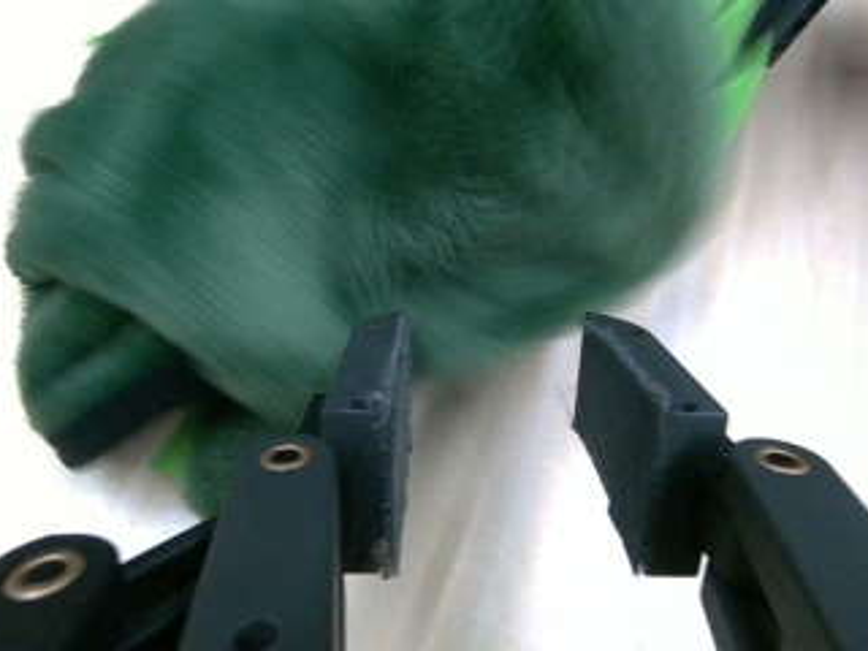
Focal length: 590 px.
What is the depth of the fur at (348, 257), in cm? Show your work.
True span ≈ 14.1 cm
Endpoints: (9, 257), (674, 257)
Span in the image = 674 - 9 = 665 px
Depth = focal length · true span / span in the image = 590 · 14.1 / 665 = 12.5 cm
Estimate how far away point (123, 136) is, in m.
0.114
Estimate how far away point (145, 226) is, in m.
0.114
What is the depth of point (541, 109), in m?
0.114
